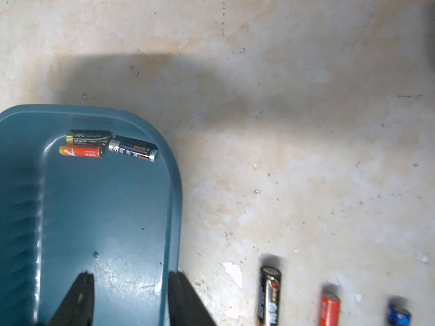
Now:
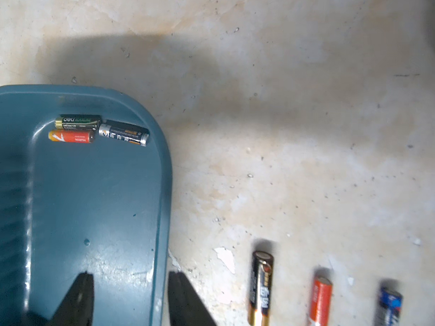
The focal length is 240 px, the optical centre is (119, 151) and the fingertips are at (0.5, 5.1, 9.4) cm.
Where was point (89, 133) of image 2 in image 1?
[99, 148]
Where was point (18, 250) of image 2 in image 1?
[28, 261]
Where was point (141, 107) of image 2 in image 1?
[150, 127]
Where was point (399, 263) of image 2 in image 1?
[407, 281]
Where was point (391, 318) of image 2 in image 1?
out of view
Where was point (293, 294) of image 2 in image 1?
[301, 310]
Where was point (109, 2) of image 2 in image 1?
[119, 23]
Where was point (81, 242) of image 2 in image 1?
[90, 255]
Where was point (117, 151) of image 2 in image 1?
[126, 165]
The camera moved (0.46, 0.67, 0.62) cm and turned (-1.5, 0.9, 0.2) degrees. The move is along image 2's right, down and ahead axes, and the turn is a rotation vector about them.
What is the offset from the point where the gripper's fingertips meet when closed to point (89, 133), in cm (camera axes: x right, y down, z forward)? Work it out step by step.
Match in image 1: (99, 148)
Lens distortion: small
Corrected for the turn = (99, 148) rotated by (1.5, -0.9, -0.2) degrees = (95, 142)
Parallax in y = 142 - 133 = 9 px, too small to triangulate
Depth by eye ≈ 20.6 cm
Right of the camera = (x - centre x) · depth / focal length = (89 - 119) · 20.6 / 240 = -2.6 cm
Down from the camera = (y - centre y) · depth / focal length = (133 - 151) · 20.6 / 240 = -1.5 cm
From the fingertips = (right, down, depth) - fingertips = (-2.6, -1.5, 20.6) - (0.5, 5.1, 9.4) = (-3.1, -6.6, 11.2) cm
Would closing now pinch that exact spot? no
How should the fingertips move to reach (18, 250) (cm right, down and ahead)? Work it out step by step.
Match in image 1: (28, 261)
Lens distortion: small
Corrected for the turn = (28, 261) rotated by (1.5, -0.9, -0.2) degrees = (25, 254)
Parallax in x = 25 - 18 = 7 px, too small to triangulate
Depth by eye ≈ 23.1 cm
Right of the camera ≈ -9.8 cm
Down from the camera ≈ 8.9 cm
From the fingertips = (right, down, depth) - fingertips = (-9.8, 8.9, 23.1) - (0.5, 5.1, 9.4) = (-10.3, 3.8, 13.7) cm
Would closing now pinch that exact spot? no
